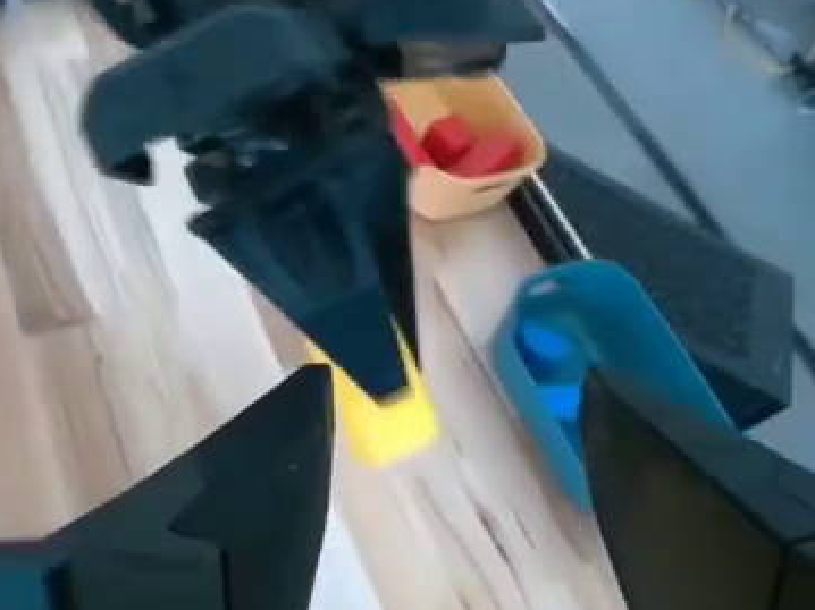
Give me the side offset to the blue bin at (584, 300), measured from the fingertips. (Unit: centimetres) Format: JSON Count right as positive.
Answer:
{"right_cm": 12.2}
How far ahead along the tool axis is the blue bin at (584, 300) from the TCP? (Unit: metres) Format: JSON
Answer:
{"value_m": 0.374}
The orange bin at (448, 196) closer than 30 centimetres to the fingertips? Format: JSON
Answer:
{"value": false}
